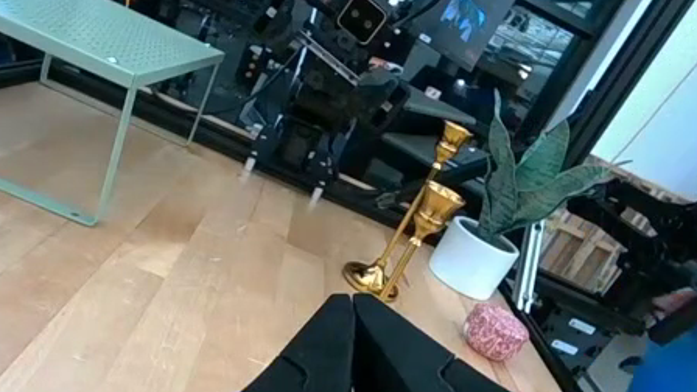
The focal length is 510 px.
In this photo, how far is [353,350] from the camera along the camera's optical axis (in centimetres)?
7.9

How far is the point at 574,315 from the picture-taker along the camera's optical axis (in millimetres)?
782

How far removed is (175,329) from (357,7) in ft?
1.315

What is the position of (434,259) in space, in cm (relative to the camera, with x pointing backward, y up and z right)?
(-69.0, -8.6, 11.4)

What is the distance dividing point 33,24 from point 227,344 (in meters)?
0.282

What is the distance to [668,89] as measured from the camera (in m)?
1.539

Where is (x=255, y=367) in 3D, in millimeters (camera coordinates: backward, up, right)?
(-345, -122, -66)

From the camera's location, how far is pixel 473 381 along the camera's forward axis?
0.067m

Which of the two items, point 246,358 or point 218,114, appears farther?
point 218,114

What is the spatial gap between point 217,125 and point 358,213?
0.254 m

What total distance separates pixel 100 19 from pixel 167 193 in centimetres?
18.8

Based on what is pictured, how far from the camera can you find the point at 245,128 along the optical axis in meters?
0.779

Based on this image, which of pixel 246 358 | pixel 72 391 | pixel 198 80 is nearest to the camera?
pixel 72 391

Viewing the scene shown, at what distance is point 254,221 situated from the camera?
56.7 cm

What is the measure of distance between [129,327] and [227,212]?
0.247m

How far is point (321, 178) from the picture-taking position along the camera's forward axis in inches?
29.29

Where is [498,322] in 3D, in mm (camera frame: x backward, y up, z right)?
(-532, -133, 154)

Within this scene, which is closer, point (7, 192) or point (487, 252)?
point (7, 192)

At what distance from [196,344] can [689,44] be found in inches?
65.27

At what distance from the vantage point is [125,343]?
1.007ft

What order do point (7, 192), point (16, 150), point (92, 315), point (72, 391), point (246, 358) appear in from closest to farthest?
point (72, 391)
point (92, 315)
point (246, 358)
point (7, 192)
point (16, 150)

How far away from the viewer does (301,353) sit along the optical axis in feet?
0.241

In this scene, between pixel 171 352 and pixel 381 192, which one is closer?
pixel 171 352
